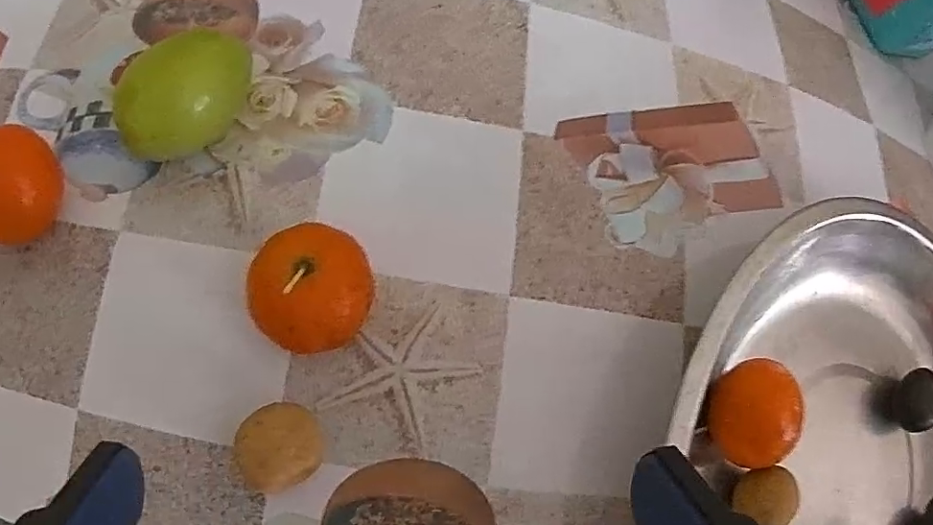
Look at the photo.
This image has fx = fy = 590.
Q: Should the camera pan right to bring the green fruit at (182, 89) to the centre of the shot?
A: no
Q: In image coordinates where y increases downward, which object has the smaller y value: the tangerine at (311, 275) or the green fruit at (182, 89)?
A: the green fruit
